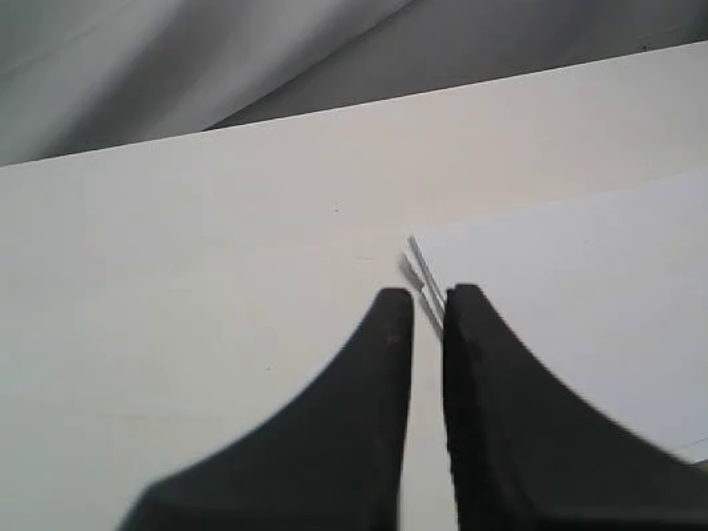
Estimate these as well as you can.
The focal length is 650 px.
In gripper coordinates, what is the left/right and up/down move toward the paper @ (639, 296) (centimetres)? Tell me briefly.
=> Go 13.3 cm to the right and 13.8 cm down.
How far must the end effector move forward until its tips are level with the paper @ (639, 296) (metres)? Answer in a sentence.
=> The axial distance from the jaws to the paper @ (639, 296) is 0.260 m.
